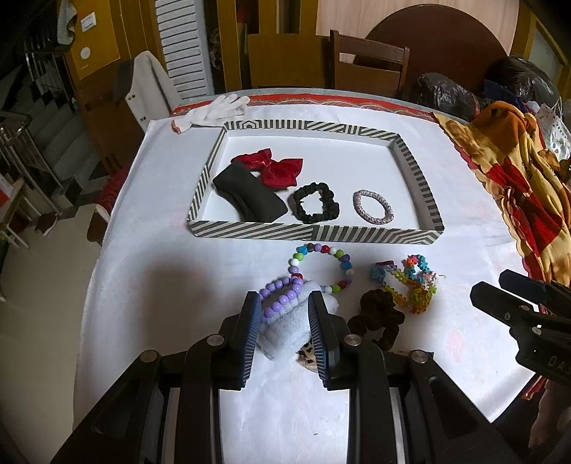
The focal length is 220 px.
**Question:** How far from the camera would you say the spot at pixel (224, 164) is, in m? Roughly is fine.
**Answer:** Approximately 0.34 m.

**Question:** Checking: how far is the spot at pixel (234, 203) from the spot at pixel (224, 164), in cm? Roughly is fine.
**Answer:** 9 cm

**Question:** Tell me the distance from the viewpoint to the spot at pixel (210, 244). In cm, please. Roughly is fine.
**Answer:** Depth: 26 cm.

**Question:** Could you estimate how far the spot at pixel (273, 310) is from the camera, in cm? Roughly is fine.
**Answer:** That's 19 cm.

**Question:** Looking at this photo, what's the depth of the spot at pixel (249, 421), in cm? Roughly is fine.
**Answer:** About 16 cm.

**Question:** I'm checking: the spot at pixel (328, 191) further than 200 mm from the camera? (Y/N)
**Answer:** Y

